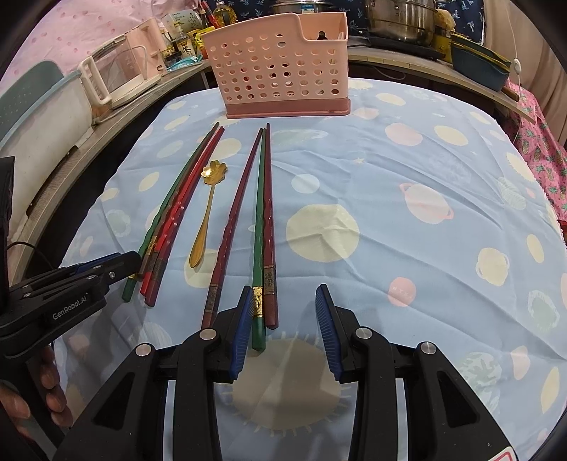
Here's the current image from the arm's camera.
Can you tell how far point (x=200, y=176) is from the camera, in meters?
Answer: approx. 0.218 meters
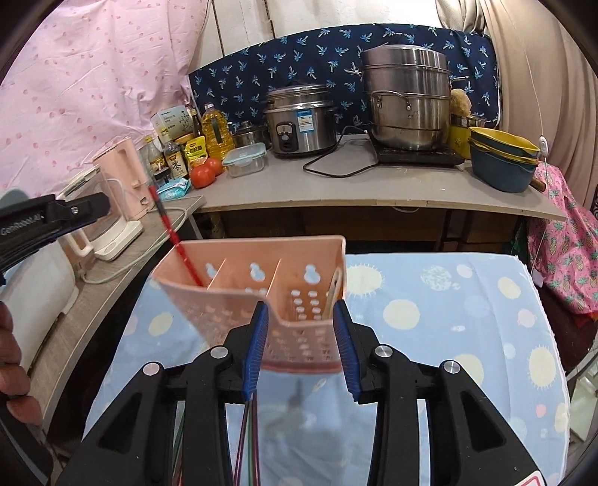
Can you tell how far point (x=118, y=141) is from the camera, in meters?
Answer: approx. 0.591 meters
